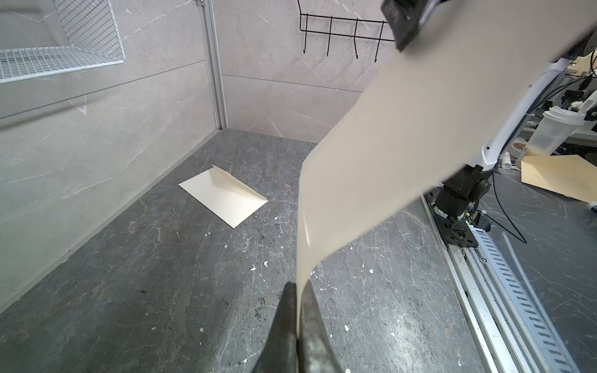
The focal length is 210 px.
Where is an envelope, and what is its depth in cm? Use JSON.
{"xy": [223, 198], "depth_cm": 52.7}
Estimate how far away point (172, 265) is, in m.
0.38
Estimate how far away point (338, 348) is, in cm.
30.3
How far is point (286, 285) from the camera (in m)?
0.09
